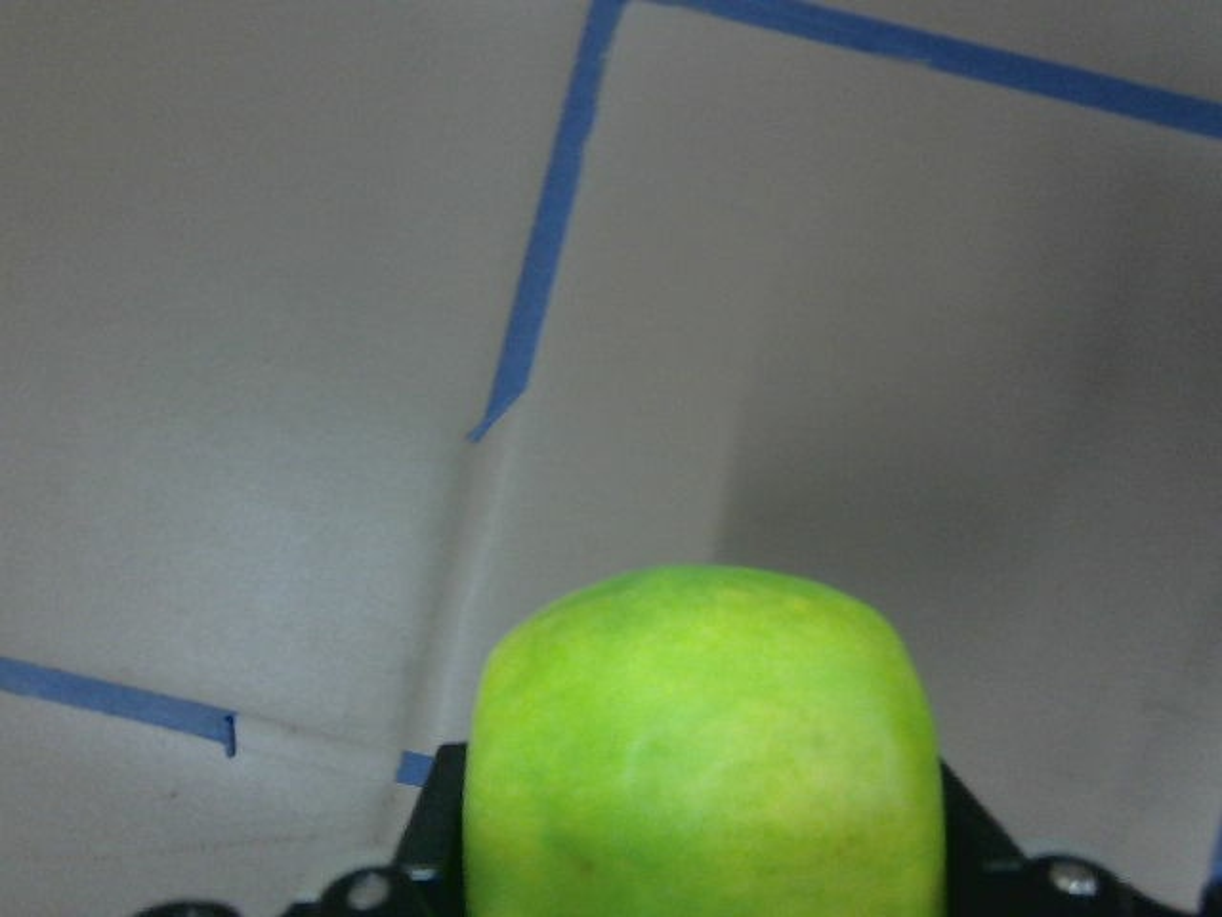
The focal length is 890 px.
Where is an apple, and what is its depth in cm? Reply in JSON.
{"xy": [701, 744], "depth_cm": 12.9}
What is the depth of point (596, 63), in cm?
25.7
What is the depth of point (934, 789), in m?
0.130
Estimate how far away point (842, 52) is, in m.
0.255
